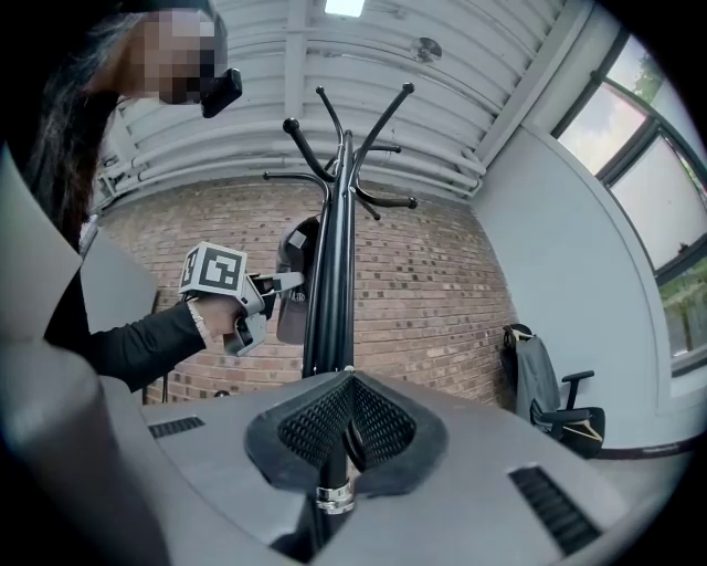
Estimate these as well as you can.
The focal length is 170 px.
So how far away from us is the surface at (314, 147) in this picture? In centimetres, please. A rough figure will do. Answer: 102 centimetres
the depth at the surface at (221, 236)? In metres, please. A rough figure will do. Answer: 0.88 metres
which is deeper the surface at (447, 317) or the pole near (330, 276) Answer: the surface at (447, 317)
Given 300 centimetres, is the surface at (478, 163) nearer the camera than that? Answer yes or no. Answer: yes
